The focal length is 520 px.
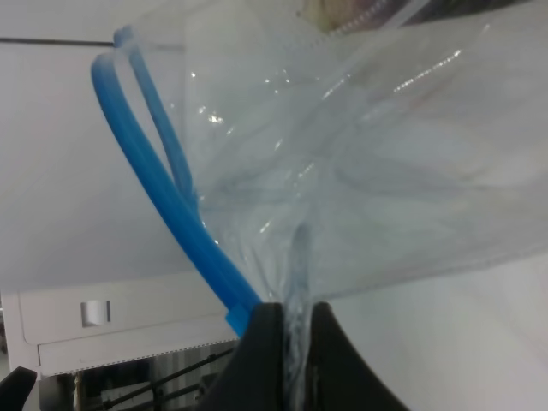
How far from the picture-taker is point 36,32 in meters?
0.600

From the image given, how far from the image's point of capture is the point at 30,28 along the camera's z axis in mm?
597

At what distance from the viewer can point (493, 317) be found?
28.2cm

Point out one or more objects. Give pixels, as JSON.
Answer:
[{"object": "blue strip", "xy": [172, 215]}]

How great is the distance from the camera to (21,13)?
0.586 metres
